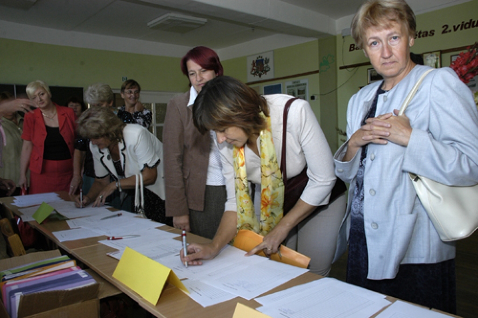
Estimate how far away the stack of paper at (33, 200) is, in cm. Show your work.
Edge pixels: (12, 204), (60, 198)
True span ≈ 39.3 cm
Span in the image = √((60 − 12)² + (204 − 198)²) = 48 px
Focal length ≈ 370 px
Depth = focal length × true span / span in the image = 370 × 39.3 / 48 = 302.9 cm
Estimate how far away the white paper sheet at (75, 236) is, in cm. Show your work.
Edge pixels: (52, 232), (104, 234)
True span ≈ 25.9 cm
Span in the image = √((104 − 52)² + (234 − 232)²) = 52 px
Depth = focal length × true span / span in the image = 370 × 25.9 / 52 = 184.3 cm
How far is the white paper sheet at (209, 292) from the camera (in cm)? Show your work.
Edge pixels: (181, 280), (228, 300)
True span ≈ 14.8 cm
Span in the image = √((228 − 181)² + (300 − 280)²) = 51 px
Depth = focal length × true span / span in the image = 370 × 14.8 / 51 = 107.4 cm
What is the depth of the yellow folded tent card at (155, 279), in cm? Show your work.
Edge pixels: (121, 257), (188, 293)
True span ≈ 22.9 cm
Span in the image = √((188 − 121)² + (293 − 257)²) = 76 px
Depth = focal length × true span / span in the image = 370 × 22.9 / 76 = 111.5 cm
